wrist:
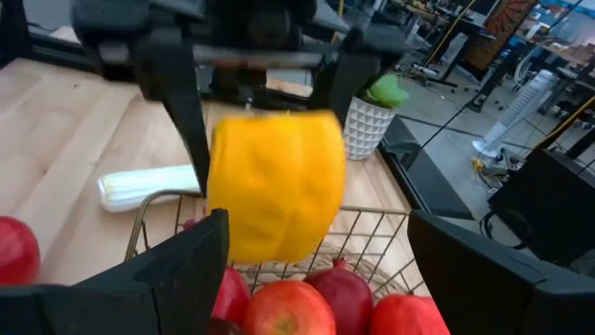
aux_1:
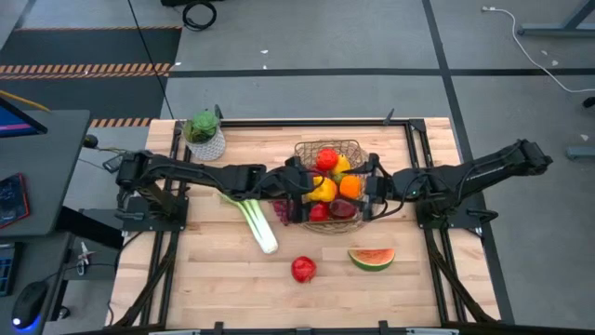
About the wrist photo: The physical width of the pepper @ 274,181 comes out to 6.3 centimeters.
